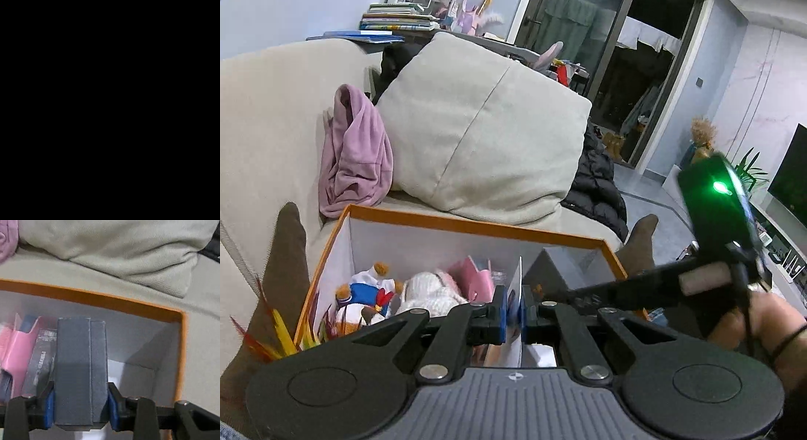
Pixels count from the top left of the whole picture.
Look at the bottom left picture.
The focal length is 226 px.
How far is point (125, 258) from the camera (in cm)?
32.9
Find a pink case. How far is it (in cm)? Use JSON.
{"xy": [17, 348], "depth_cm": 20.6}
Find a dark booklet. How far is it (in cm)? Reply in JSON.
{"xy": [43, 360], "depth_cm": 21.6}
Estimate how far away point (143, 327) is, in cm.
19.5
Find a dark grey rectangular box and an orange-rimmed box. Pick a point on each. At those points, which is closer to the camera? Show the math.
Dark grey rectangular box: pixel (77, 369), depth ~ 12.7 cm
Orange-rimmed box: pixel (38, 288), depth ~ 19.7 cm
Depths: 12.7 < 19.7
Answer: dark grey rectangular box
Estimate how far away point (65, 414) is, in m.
0.115
